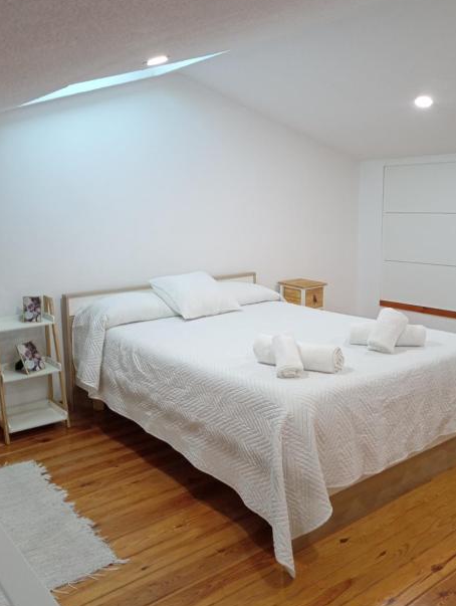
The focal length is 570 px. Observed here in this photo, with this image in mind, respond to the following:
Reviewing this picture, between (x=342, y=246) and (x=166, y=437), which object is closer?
(x=166, y=437)

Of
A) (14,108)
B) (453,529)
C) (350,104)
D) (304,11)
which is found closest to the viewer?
(304,11)

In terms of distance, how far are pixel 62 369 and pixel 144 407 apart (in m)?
0.76

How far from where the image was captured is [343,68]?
3631 mm

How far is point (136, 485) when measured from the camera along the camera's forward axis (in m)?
2.94

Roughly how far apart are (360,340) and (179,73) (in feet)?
7.82

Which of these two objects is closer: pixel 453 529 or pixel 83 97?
pixel 453 529

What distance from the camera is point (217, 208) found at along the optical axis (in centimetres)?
453

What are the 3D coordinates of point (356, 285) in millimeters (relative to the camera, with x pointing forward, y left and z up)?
(5798, -1295, 174)

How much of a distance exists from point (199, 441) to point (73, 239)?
5.89ft

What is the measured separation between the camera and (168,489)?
2.90 metres

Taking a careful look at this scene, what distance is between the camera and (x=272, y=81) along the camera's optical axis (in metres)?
4.03

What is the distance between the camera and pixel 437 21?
2935mm

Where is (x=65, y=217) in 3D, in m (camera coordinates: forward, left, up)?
(3.78, 1.08, 0.57)

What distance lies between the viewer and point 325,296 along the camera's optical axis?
5.51m

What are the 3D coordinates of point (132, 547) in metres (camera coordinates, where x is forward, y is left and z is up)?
(2.44, 0.41, -1.03)

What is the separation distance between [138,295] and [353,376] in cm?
173

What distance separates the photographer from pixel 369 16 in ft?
9.84

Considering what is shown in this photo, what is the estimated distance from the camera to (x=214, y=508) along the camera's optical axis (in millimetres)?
2731

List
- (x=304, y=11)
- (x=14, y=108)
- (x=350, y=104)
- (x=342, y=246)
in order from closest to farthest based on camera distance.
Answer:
(x=304, y=11) < (x=14, y=108) < (x=350, y=104) < (x=342, y=246)

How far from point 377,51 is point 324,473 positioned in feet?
7.97

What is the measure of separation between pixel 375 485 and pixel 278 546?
0.69m

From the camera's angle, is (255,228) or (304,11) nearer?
(304,11)
